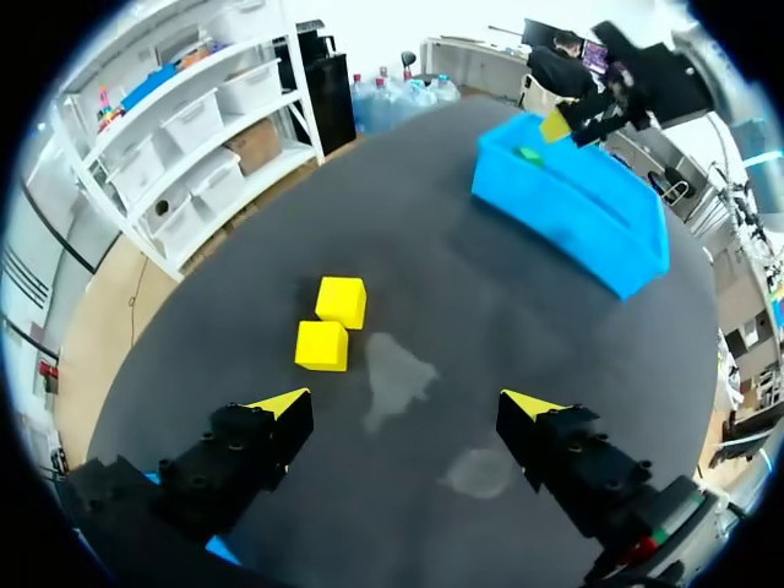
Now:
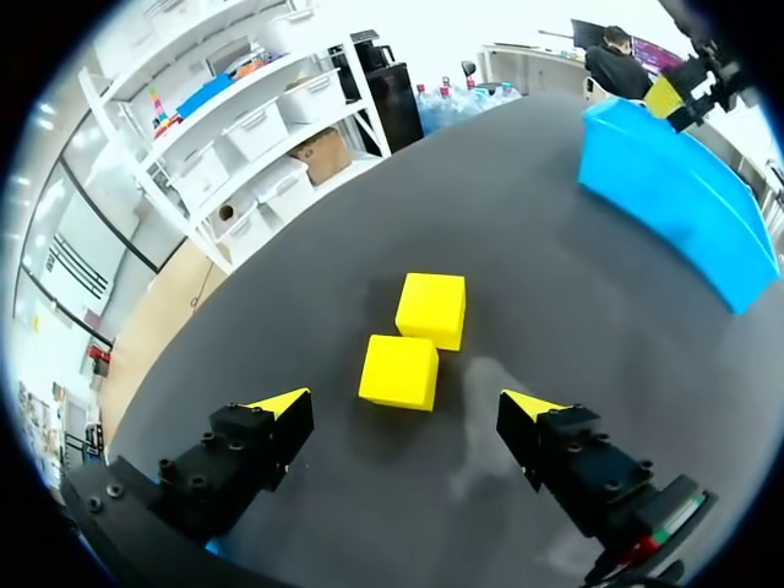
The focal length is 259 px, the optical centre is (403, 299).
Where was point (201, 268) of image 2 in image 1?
[136, 265]
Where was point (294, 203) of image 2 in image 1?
[225, 195]
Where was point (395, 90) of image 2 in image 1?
[331, 79]
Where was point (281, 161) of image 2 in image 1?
[215, 152]
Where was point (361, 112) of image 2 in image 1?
[296, 102]
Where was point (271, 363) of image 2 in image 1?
[228, 351]
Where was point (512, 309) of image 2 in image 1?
[402, 300]
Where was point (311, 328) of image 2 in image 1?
[257, 321]
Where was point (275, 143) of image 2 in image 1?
[210, 135]
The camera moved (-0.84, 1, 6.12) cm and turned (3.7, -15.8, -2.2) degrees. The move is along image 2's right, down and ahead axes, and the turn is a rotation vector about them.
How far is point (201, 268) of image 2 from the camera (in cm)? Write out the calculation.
Match in image 1: (136, 265)
Lens distortion: too large to triangulate
Depth ≈ 161.5 cm
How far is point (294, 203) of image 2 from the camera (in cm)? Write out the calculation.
Match in image 1: (225, 195)
Lens distortion: too large to triangulate
Depth ≈ 123.1 cm
